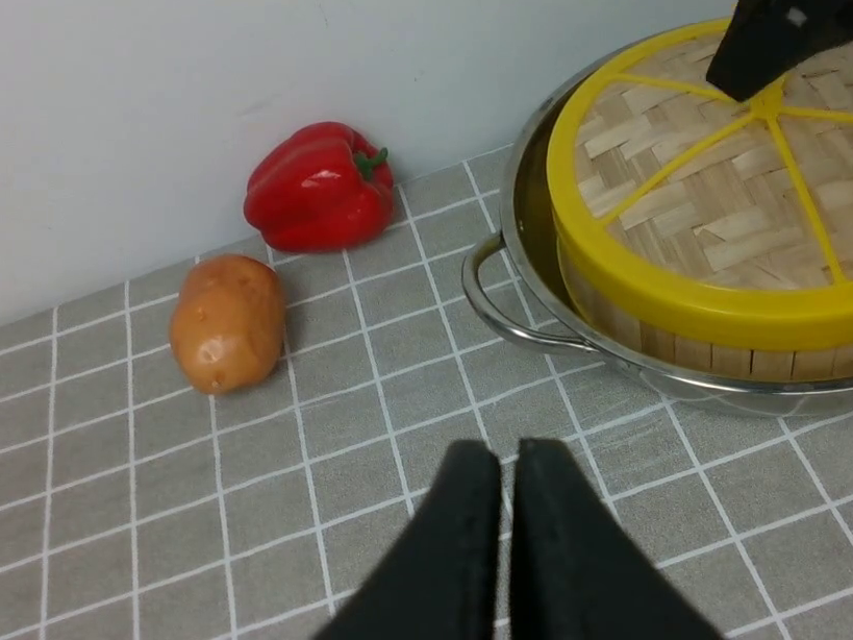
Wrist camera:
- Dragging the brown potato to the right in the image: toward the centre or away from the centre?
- toward the centre
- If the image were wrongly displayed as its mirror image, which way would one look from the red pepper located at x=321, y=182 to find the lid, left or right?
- left
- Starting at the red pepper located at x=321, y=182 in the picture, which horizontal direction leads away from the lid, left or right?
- left
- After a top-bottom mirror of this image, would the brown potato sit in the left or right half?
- left
